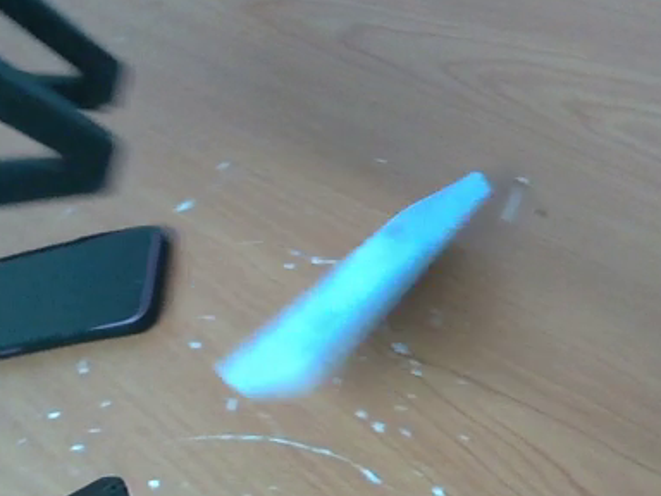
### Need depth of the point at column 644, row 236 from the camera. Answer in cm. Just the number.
34.0

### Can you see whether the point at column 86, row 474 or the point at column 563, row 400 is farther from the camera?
point at column 86, row 474

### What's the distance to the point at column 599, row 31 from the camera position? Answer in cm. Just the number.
43.3

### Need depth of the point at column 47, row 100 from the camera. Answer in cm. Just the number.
16.2

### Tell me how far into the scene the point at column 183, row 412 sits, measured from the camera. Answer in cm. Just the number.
37.6

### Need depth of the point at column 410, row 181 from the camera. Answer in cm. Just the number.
41.4

